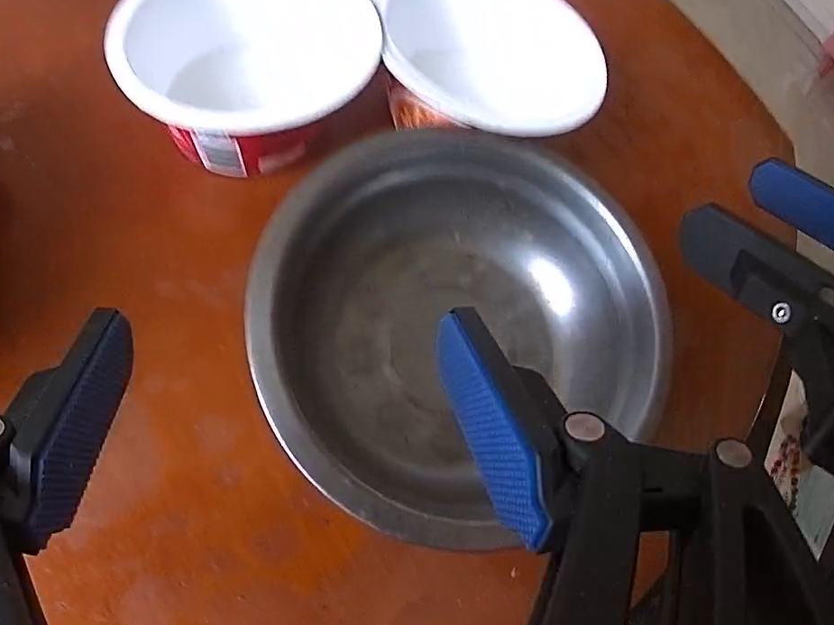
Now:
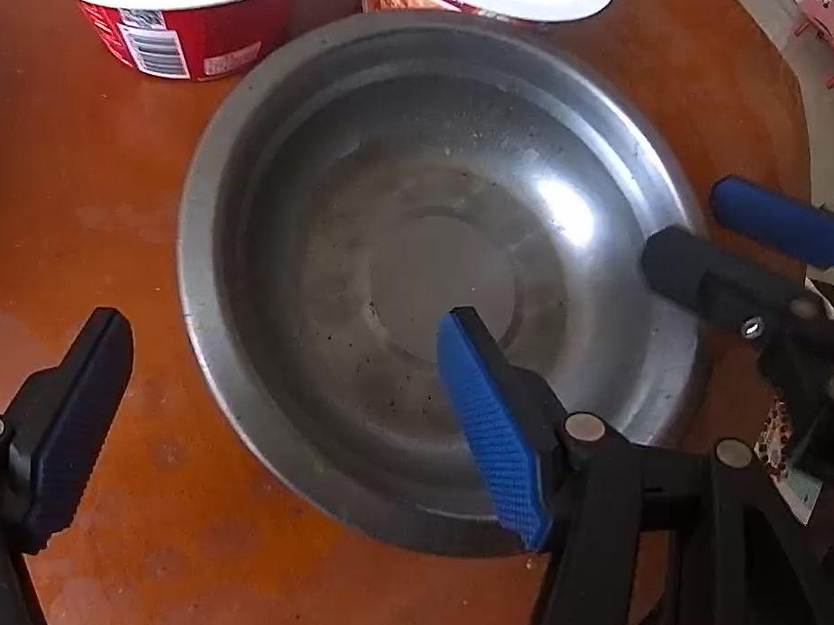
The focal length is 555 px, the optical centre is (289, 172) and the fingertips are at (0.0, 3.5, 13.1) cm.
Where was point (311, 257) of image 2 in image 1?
[344, 322]
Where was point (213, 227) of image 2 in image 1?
[272, 305]
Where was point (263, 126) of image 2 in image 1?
[310, 220]
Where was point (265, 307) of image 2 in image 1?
[308, 361]
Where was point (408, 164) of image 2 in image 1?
[424, 248]
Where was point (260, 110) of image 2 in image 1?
[307, 216]
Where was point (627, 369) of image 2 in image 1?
[603, 406]
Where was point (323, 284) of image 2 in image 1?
[352, 344]
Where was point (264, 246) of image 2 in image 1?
[308, 315]
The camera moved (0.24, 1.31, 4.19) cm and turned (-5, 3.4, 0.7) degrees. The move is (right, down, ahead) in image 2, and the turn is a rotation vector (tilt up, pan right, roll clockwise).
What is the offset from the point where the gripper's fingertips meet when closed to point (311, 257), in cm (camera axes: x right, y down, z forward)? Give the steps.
Match in image 1: (344, 322)
Lens distortion: too large to triangulate
Depth ≈ 15.3 cm
Right of the camera = (x - centre x) * depth / focal length = (311 - 289) * 15.3 / 555 = 0.6 cm
Down from the camera = (y - centre y) * depth / focal length = (257 - 172) * 15.3 / 555 = 2.3 cm
Offset = (right, down, depth) - fingertips = (0.6, 2.3, 15.3) - (0.0, 3.5, 13.1) = (0.6, -1.2, 2.2) cm
Between the fingers? no
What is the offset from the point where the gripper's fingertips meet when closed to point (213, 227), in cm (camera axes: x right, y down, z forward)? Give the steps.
Match in image 1: (272, 305)
Lens distortion: too large to triangulate
Depth ≈ 11.9 cm
Right of the camera = (x - centre x) * depth / focal length = (213 - 289) * 11.9 / 555 = -1.6 cm
Down from the camera = (y - centre y) * depth / focal length = (227 - 172) * 11.9 / 555 = 1.2 cm
Offset = (right, down, depth) - fingertips = (-1.6, 1.2, 11.9) - (0.0, 3.5, 13.1) = (-1.6, -2.3, -1.2) cm
Between the fingers? no
